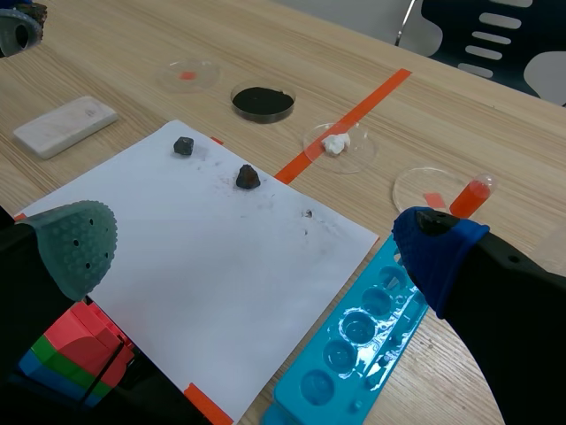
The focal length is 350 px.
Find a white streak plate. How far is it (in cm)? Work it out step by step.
Pixel: (66, 126)
Edges: (24, 147), (107, 105)
Size in the image = √((107 - 24)² + (147 - 105)²) = 93 px
True size ≈ 10.4 cm
Depth = focal length × true size / size in the image = 350 × 10.4 / 93 = 39.1 cm
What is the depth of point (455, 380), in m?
0.262
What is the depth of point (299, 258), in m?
0.323
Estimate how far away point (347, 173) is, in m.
0.398
